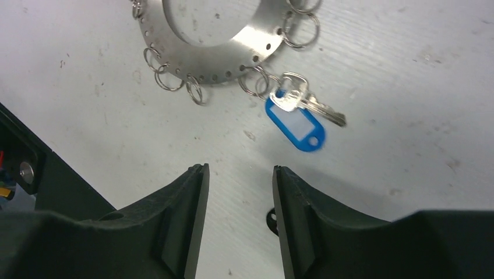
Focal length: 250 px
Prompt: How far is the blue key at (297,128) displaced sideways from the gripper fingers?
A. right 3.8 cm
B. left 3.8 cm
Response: A.

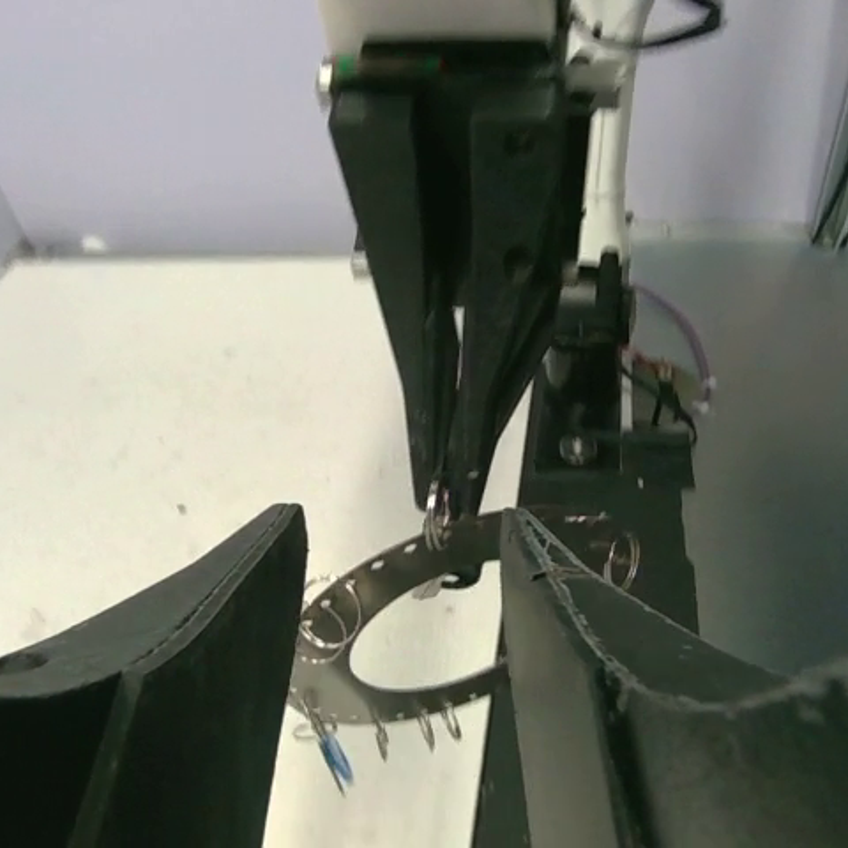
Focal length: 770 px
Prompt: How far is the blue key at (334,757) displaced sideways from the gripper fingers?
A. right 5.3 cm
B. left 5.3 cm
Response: B.

